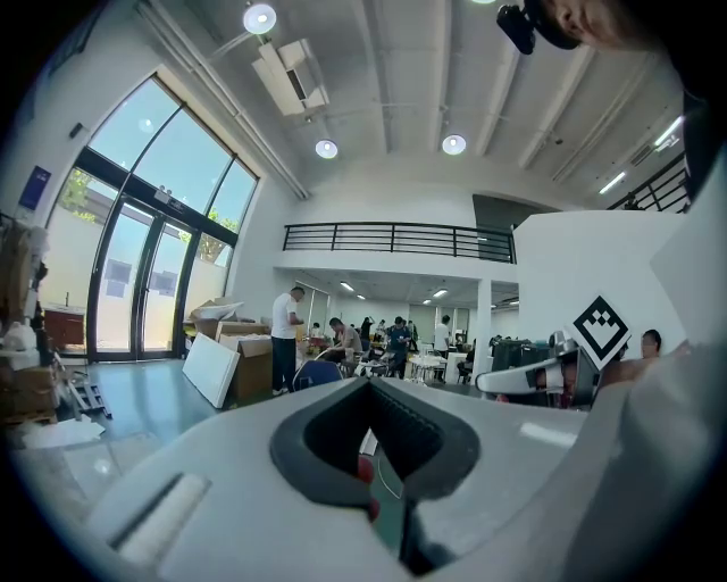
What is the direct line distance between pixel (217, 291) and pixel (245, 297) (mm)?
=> Looks like 618 mm.
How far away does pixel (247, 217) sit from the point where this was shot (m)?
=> About 3.214 m from the camera.
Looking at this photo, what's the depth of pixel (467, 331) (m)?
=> 6.106 m from the camera.
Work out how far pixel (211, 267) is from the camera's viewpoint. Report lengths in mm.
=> Somewhere near 2696 mm.
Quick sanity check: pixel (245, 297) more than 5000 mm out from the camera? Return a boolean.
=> false
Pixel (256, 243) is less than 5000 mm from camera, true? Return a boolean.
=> true
